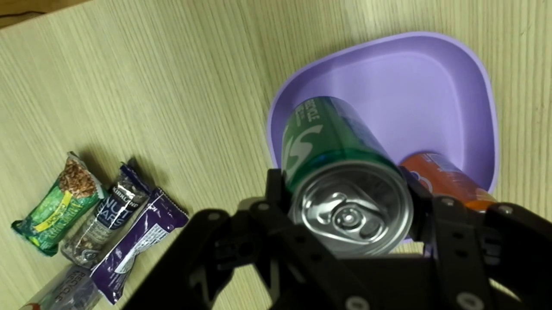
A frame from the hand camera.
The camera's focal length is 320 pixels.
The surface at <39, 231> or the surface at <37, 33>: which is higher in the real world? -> It's the surface at <39, 231>.
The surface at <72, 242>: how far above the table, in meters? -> It's 0.016 metres up.
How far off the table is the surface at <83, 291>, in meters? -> It's 0.036 metres up.
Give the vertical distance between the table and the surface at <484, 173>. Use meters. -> It's 0.020 metres up.
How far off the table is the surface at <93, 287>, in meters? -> Its height is 0.024 metres.
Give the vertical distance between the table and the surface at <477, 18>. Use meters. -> It's 0.000 metres up.
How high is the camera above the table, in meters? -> It's 0.291 metres up.
